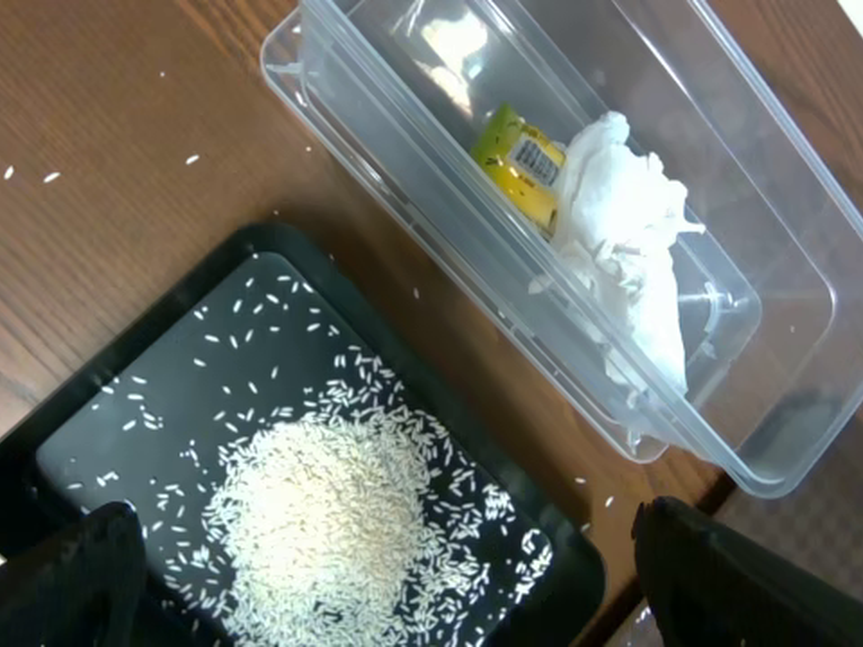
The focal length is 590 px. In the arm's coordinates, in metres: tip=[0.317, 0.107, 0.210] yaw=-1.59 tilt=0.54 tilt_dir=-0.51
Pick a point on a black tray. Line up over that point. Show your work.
Black tray: pixel (35, 484)
Going straight down, the gripper lands at: (268, 395)
Gap right in the picture ≈ -0.109 m
Gap up in the picture ≈ -0.041 m
Picture right, in the arm's axes = (cos(yaw), sin(yaw)) = (cos(-1.59), sin(-1.59)) = (-0.019, -1.000)
Picture up, in the arm's axes = (-sin(yaw), cos(yaw)) = (1.000, -0.019)
Move = gap right × picture right + gap up × picture up = -0.109 × (-0.019, -1.000) + (-0.041) × (1.000, -0.019) = (-0.039, 0.110) m
Target = tip + move = (0.317, 0.107) + (-0.039, 0.110) = (0.278, 0.217) m
Distance to move = √((-0.039)² + 0.110²) = 0.117 m
Lined up to begin with (within 0.02 m)? 0.117 ≥ 0.02, so no
